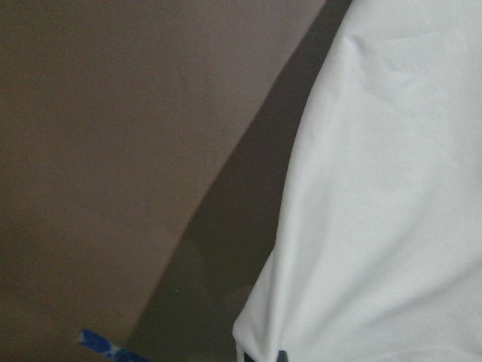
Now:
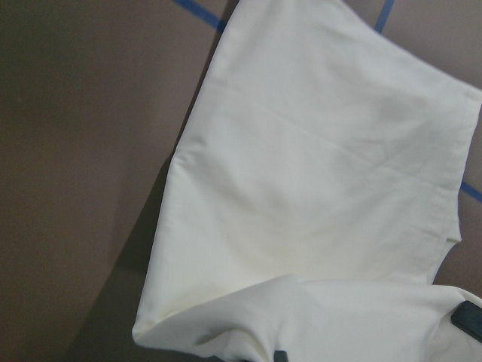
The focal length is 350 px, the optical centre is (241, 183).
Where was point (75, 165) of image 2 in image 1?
out of view
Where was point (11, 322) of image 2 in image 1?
[132, 163]
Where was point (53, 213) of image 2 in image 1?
[196, 23]
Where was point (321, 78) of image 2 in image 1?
out of view
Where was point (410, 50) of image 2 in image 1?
out of view
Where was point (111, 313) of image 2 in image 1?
[254, 178]
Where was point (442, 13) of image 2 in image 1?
out of view
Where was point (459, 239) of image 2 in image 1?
out of view
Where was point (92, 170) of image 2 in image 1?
out of view
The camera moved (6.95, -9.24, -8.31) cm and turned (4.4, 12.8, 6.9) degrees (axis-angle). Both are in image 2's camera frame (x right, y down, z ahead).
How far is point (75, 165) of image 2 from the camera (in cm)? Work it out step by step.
Same point in image 1: out of view, so can't triangulate
Depth ≈ 27.9 cm
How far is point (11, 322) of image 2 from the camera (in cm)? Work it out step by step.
Same point in image 1: (132, 163)
Lens distortion: small
Without the rotation = (132, 163) rotated by (-4.4, -12.8, -6.9) degrees = (38, 209)
Parallax in y = 209 - 322 = -113 px
Pixels from centre = 209 - 183 = 26 px
Depth = (focal length · move down - pixels from centre · move ahead) / parallax = (350 · (-9.24) - 26 · (-8.31)) / (-113) = (-3234 - (-216.06)) / (-113) = -3017.94 / (-113) = 26.7 cm
